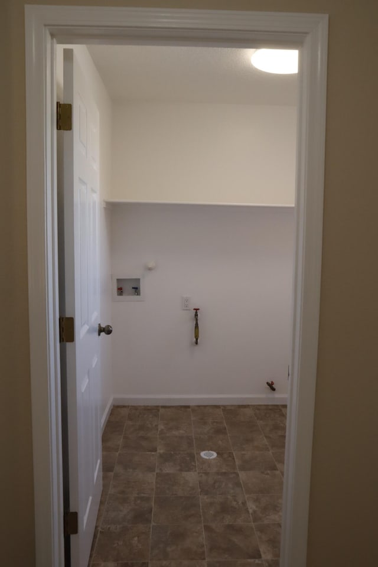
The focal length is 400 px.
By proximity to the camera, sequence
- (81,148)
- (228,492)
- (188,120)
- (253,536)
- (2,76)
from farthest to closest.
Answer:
(188,120) > (228,492) > (253,536) > (81,148) > (2,76)

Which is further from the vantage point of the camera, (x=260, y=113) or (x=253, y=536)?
(x=260, y=113)

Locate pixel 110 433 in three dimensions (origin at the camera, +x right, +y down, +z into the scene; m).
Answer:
(-0.62, 1.19, 3.22)

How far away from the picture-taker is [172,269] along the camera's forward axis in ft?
12.1

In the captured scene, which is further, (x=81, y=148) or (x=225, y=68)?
(x=225, y=68)

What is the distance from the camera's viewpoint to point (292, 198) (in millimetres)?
3689

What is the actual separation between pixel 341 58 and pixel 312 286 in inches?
30.2

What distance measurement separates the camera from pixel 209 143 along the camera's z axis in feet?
11.8

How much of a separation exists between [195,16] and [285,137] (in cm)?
253

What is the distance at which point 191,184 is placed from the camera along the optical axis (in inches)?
143

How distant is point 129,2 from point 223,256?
255 cm

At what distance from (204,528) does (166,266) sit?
2.13 meters

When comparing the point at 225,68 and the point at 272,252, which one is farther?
the point at 272,252

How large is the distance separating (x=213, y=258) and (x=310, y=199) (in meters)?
2.34

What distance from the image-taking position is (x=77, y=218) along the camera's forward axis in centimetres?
166

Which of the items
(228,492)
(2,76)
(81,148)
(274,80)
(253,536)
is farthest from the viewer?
(274,80)

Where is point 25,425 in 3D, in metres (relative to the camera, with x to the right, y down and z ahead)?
(-0.57, 0.49, 1.40)

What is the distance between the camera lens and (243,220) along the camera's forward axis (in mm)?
3684

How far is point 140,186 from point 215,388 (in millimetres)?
1999

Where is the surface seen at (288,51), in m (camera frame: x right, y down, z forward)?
(0.60, -1.39, 2.42)

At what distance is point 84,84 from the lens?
1771mm

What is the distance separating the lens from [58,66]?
1.77 meters

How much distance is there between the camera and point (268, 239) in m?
3.72
